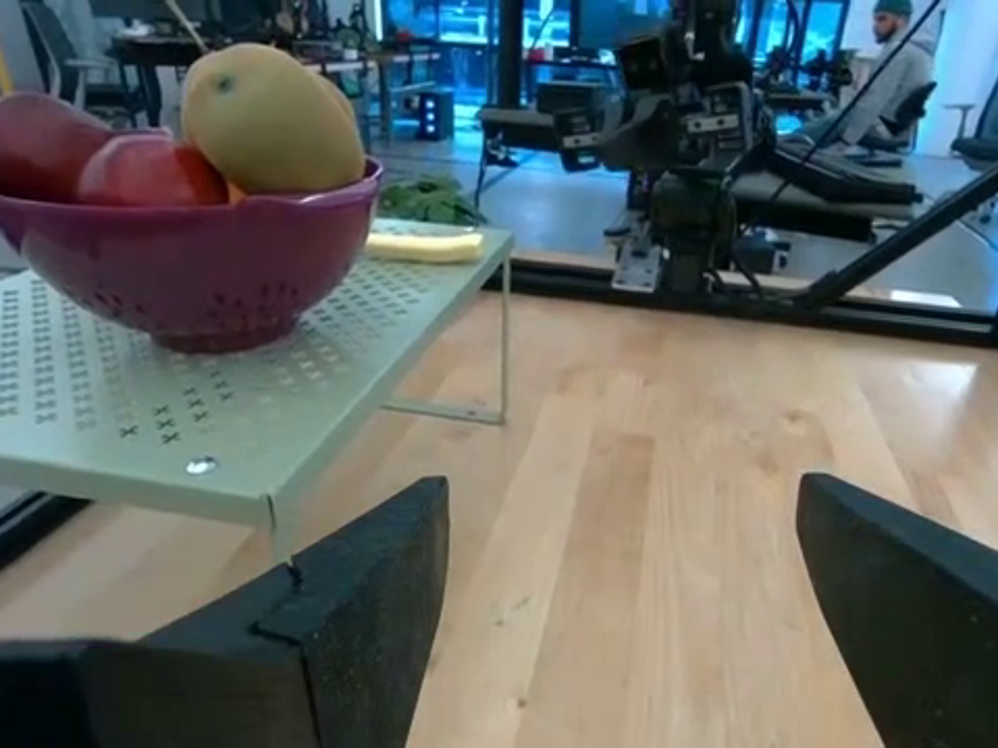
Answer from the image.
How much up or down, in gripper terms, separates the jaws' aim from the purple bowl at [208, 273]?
Up: 11 mm
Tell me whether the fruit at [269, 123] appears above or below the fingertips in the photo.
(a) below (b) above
b
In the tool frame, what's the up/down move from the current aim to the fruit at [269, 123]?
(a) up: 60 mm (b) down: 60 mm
a
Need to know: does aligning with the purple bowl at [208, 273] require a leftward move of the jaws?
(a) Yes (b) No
a
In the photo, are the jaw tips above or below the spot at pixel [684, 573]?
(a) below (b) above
b
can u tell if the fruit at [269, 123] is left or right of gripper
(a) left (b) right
a
